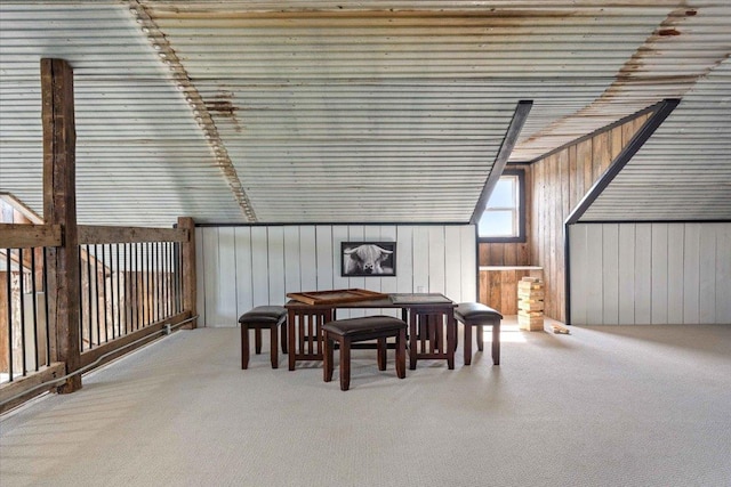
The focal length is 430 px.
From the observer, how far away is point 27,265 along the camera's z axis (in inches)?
247

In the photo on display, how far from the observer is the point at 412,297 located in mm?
4426

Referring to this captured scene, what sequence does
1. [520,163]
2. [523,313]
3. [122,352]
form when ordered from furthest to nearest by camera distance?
[520,163] > [523,313] > [122,352]

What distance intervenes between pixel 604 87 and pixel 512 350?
8.87 ft

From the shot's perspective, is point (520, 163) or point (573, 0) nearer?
point (573, 0)

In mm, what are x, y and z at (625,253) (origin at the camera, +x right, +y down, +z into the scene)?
(3541, 140, 5801)

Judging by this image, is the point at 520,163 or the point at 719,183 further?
the point at 520,163

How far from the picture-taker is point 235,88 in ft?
12.3

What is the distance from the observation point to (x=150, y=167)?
4.77 m

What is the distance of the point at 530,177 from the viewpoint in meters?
6.77

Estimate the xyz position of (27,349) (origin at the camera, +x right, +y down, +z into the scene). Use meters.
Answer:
(-4.33, 1.36, 5.46)

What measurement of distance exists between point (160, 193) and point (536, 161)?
540 centimetres

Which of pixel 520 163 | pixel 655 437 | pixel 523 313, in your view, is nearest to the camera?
pixel 655 437

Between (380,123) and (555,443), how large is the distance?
309 centimetres

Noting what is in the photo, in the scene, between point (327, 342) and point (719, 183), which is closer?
point (327, 342)

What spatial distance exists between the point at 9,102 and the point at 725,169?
7.51m

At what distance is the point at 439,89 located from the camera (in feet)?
12.6

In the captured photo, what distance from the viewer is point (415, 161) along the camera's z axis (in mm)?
4777

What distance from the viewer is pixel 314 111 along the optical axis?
4.06 metres

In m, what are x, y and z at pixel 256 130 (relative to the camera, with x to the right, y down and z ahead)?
(-1.09, -1.13, 4.25)

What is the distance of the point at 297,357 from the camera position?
4.01 m

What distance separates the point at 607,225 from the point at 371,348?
3750mm

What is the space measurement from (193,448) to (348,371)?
128 centimetres
